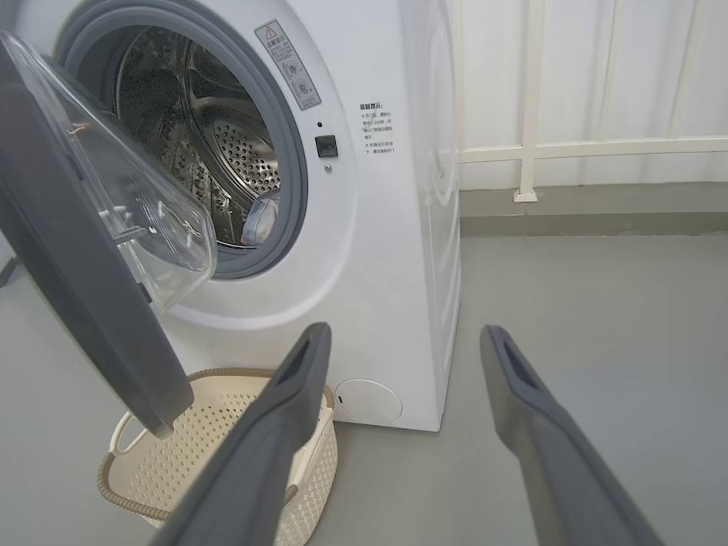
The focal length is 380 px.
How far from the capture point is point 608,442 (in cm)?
52.5

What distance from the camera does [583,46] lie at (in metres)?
0.96

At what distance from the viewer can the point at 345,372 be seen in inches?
21.86

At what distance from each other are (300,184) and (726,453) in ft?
2.25

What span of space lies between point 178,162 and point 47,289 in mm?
569

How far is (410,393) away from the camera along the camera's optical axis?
0.54 metres

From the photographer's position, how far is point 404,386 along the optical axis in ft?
1.76

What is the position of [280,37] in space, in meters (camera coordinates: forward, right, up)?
(0.360, -0.078, 0.224)

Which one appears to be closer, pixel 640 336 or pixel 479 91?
pixel 640 336

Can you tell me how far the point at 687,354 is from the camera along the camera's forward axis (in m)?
0.64

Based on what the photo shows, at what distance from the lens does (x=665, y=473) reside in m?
0.47

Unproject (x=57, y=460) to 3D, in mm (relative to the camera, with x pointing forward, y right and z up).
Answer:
(705, -559, -344)

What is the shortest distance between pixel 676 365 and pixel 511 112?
2.617 feet

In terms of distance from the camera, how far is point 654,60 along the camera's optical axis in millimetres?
922

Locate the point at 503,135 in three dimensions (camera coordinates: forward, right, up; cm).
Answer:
(111.0, 43.0, 41.8)

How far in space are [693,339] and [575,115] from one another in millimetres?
707

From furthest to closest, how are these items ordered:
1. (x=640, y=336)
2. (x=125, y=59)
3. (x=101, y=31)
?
(x=640, y=336) > (x=125, y=59) > (x=101, y=31)

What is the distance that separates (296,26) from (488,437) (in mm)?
598

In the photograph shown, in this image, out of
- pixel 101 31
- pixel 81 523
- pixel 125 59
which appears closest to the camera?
pixel 101 31

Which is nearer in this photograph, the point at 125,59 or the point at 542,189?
the point at 125,59

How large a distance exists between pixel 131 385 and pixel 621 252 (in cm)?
115.8

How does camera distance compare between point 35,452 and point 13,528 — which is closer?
point 13,528

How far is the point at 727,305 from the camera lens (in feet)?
2.39
